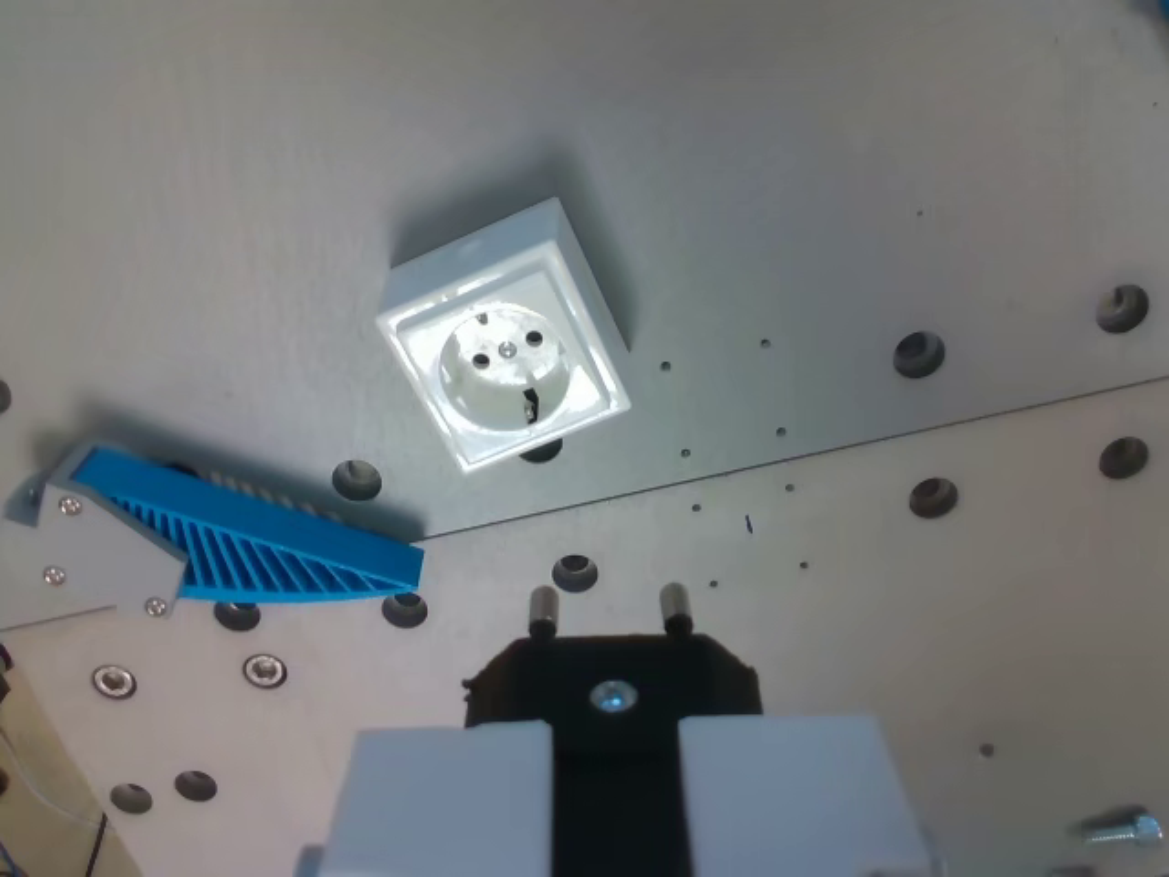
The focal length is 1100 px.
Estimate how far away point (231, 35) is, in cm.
32.8
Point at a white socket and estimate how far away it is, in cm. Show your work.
Pixel: (497, 324)
Edges: (459, 239), (548, 441)
Apparent size = √((548 - 459)² + (441 - 239)²) = 221 px
Real size ≈ 7.1 cm
Depth = focal length · real size / apparent size = 1100 · 7.1 / 221 = 35.3 cm
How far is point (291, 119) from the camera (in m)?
0.339
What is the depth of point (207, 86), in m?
0.335
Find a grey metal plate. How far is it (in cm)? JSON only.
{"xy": [826, 178], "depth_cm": 35.0}
